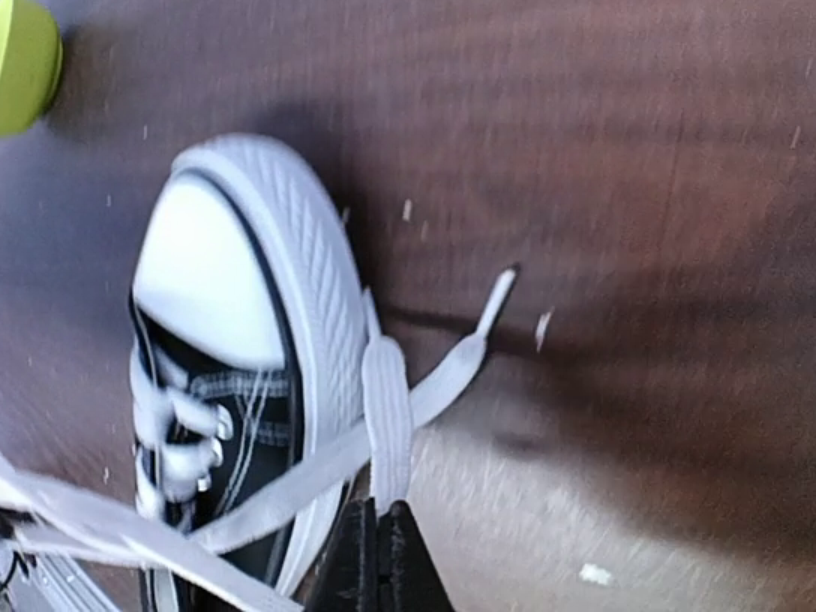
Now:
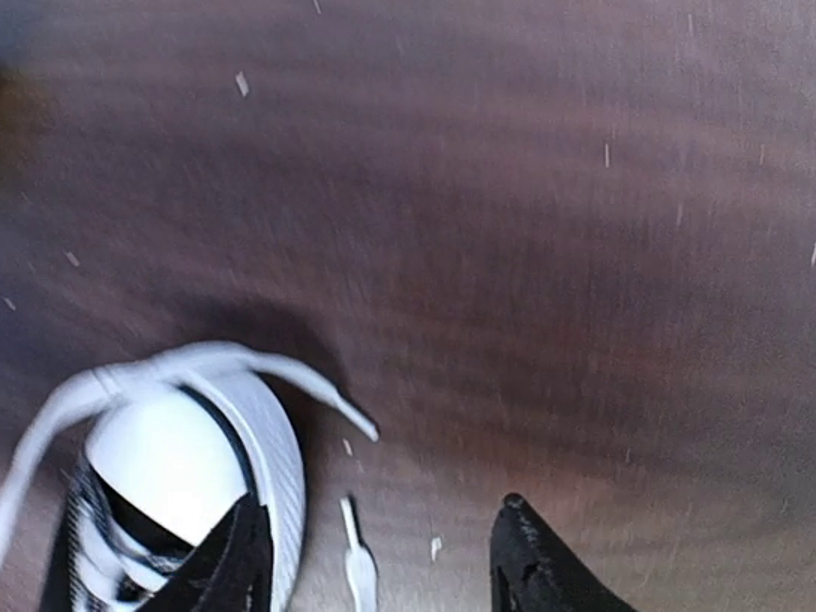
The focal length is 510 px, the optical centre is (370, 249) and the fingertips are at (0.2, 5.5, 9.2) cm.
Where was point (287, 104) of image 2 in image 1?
out of view
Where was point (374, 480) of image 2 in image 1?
[446, 246]
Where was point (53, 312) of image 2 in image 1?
[136, 188]
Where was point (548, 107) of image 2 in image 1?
out of view
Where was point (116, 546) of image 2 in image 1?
[160, 380]
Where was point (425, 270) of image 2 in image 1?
out of view
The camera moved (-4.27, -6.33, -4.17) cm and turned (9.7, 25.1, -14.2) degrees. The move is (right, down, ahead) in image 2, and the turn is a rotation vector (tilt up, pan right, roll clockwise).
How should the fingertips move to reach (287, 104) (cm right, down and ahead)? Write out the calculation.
In image 1: out of view, so can't triangulate
Depth ~ 21.2 cm
Right of the camera ~ -3.6 cm
Down from the camera ~ -6.2 cm
Offset = (right, down, depth) - fingertips = (-3.6, -6.2, 21.2) - (0.2, 5.5, 9.2) = (-3.8, -11.7, 12.0) cm
Would the fingertips close on that exact spot? no
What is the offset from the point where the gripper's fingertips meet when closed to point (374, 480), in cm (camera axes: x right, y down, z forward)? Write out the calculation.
In image 1: (446, 246)
Lens distortion: noticeable, but triangulation still works here
Without the rotation = (446, 246) rotated by (-9.7, -25.1, 14.2) degrees = (206, 326)
Parallax in x = 206 - 374 = -168 px
Pixels from centre = 206 - 370 = -164 px
Depth = (focal length * move right - pixels from centre * move ahead) / parallax = (510 * (-4.27) - (-164) * (-4.17)) / (-168) = (-2177.7 - 683.88) / (-168) = -2861.58 / (-168) = 17.0 cm
Right of the camera ~ 0.1 cm
Down from the camera ~ 8.3 cm
Offset = (right, down, depth) - fingertips = (0.1, 8.3, 17.0) - (0.2, 5.5, 9.2) = (-0.1, 2.8, 7.8) cm
Would the fingertips close on that exact spot? no
